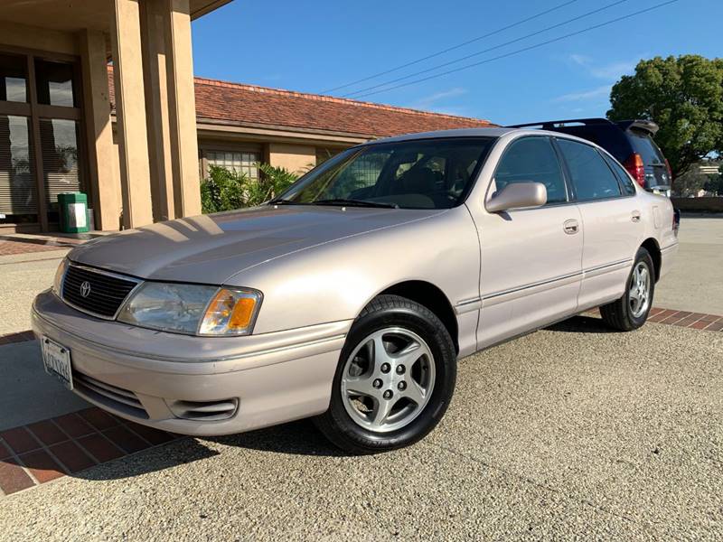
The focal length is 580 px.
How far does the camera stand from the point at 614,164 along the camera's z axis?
477 cm

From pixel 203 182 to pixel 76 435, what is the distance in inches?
418

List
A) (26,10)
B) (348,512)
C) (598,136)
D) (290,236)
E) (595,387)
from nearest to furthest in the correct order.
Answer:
(348,512)
(290,236)
(595,387)
(598,136)
(26,10)

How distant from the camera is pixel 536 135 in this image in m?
3.96

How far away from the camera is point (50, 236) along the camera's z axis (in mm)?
12023

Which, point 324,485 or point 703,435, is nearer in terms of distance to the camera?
point 324,485

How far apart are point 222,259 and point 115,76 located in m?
8.92

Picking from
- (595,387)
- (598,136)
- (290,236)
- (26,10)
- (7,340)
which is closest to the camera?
(290,236)

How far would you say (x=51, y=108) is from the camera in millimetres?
12984

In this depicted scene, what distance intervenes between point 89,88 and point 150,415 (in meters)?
12.9

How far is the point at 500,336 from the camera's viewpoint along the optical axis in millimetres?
3338

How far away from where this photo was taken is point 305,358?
7.80 feet

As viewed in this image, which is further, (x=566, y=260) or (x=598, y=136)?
(x=598, y=136)

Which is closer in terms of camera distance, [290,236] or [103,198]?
[290,236]

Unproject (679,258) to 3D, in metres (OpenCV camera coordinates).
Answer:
(5.24, -0.20, 9.59)

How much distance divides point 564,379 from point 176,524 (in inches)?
101

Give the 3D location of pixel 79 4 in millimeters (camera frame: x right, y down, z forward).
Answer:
(-5542, -5241, 11398)

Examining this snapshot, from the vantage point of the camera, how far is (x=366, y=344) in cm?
266

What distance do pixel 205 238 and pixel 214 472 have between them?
3.57 feet

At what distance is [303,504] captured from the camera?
7.72 ft

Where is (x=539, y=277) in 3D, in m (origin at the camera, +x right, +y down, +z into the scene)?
(1.09, 0.04, 3.55)

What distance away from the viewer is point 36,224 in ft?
42.7

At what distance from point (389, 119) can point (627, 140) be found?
570 inches
